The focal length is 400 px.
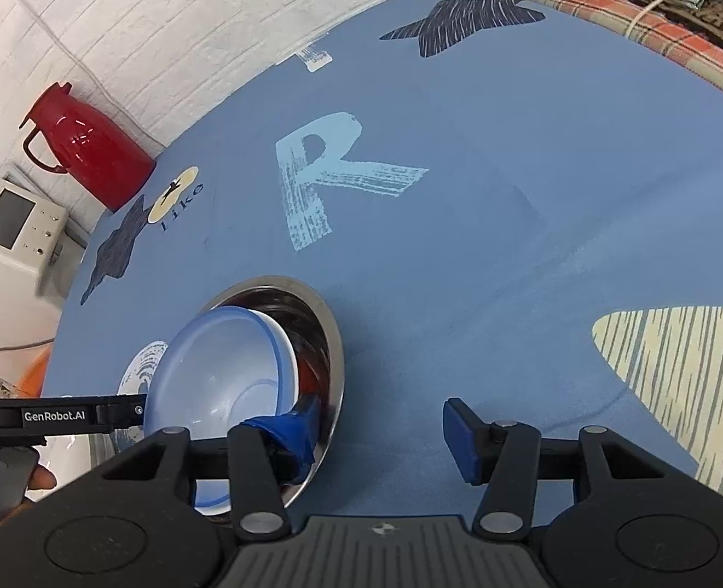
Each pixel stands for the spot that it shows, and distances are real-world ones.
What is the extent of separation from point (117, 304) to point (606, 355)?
20.42 inches

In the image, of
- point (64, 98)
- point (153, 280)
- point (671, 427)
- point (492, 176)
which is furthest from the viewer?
point (64, 98)

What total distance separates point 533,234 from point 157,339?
336 millimetres

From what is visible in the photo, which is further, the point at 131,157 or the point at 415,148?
the point at 131,157

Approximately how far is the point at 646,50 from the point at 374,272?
0.32 meters

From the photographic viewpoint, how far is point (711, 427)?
119 millimetres

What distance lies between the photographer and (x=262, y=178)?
0.42 m

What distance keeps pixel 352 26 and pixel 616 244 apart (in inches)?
25.66

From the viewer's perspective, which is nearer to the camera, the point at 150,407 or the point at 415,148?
the point at 150,407

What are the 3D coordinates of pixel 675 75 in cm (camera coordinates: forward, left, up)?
(22.0, -24.8, 18.0)

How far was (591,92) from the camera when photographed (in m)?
0.25

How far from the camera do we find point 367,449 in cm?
19.9

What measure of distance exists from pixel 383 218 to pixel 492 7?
37.9cm

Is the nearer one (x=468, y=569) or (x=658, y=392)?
(x=468, y=569)

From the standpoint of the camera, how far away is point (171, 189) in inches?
22.69

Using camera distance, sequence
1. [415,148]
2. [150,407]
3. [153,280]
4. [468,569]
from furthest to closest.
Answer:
1. [153,280]
2. [415,148]
3. [150,407]
4. [468,569]

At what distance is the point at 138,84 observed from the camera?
2.157 ft

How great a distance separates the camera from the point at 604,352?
16.4 centimetres

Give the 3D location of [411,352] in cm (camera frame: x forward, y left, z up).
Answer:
(21.7, -2.7, -3.1)

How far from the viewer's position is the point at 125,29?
566mm

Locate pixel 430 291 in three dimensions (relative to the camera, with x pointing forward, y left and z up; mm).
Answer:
(232, -39, 2)

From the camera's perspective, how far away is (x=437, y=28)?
1.449 feet

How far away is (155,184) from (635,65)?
0.72 metres
